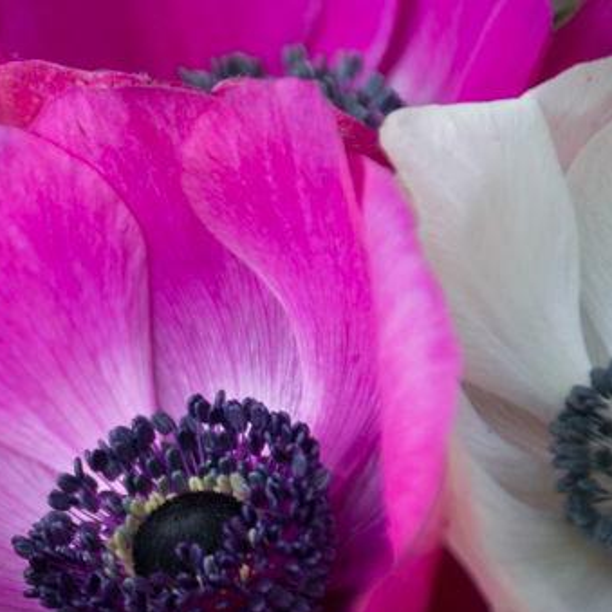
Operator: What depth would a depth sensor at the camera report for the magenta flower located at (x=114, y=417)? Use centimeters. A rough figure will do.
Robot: 25
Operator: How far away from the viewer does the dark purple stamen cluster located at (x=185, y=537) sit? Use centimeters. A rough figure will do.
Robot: 23
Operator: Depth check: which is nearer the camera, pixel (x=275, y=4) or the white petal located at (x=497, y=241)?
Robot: white petal located at (x=497, y=241)
